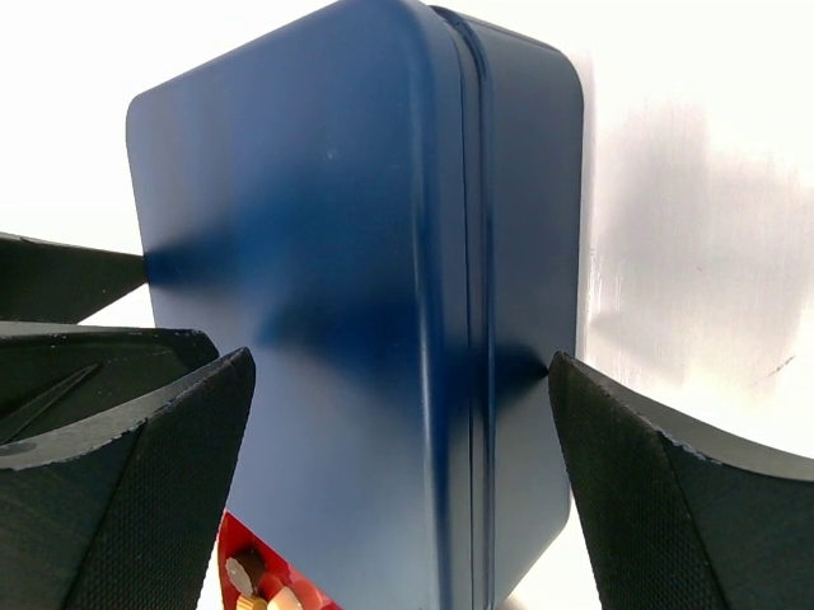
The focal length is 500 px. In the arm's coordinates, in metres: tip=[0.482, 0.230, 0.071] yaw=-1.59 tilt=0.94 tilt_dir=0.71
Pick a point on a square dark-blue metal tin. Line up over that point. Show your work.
Square dark-blue metal tin: pixel (358, 183)
Where the gripper would land: (399, 364)
Offset right in the image ≈ 0.006 m, ignoring height (the point only appears left of the landing spot because of the viewpoint)
Offset up in the image ≈ 0.052 m
Image right, in the arm's axes = (cos(yaw), sin(yaw)) = (cos(-1.59), sin(-1.59)) = (-0.019, -1.000)
Image up, in the arm's axes = (-sin(yaw), cos(yaw)) = (1.000, -0.019)
Move = offset right * image right + offset up * image up = 0.006 * (-0.019, -1.000) + 0.052 * (1.000, -0.019) = (0.052, -0.007) m
New position = tip + move = (0.482, 0.230) + (0.052, -0.007) = (0.534, 0.223) m
Distance to move = sqrt(0.052^2 + (-0.007)^2) = 0.052 m
Lined up before moving (within 0.02 m)? 0.052 >= 0.02, so no
